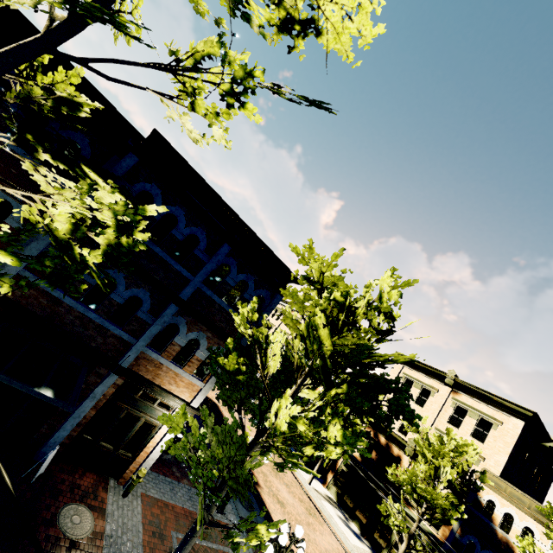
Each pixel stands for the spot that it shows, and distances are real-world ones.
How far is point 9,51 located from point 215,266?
6.75 m

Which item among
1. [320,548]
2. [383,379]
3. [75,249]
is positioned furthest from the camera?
[320,548]

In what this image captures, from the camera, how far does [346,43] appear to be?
7.49 metres

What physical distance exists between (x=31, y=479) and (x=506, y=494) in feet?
83.4

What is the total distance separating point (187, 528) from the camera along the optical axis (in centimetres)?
1003

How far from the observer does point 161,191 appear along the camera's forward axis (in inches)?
353

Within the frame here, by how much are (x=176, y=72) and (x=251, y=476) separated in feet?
68.4

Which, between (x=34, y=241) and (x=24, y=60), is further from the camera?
(x=34, y=241)

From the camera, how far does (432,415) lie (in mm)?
24188

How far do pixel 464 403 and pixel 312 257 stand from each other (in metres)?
25.4

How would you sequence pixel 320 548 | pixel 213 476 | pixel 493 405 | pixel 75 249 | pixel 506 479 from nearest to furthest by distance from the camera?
1. pixel 75 249
2. pixel 213 476
3. pixel 320 548
4. pixel 506 479
5. pixel 493 405

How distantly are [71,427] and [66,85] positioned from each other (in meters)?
9.73

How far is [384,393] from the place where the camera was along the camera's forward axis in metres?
7.15

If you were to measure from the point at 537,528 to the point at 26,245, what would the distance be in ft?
94.5

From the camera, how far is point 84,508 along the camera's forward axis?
7918 mm

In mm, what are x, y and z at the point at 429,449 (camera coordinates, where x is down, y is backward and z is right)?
(11347, -18109, 9988)

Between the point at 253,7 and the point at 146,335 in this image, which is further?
the point at 146,335

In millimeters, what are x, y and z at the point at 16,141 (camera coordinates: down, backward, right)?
(-3817, -7805, -7329)

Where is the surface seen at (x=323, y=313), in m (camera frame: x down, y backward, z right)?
(0.94, -7.07, 1.20)

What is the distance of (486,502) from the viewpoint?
1841 centimetres

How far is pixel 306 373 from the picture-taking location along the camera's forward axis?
7453 mm

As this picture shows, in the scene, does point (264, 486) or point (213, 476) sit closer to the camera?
point (213, 476)

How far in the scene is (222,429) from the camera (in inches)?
286
